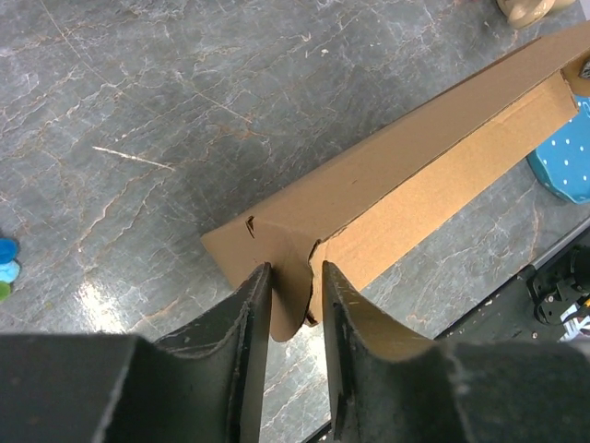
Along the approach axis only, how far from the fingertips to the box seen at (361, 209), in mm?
8 mm
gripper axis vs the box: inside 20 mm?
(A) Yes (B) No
B
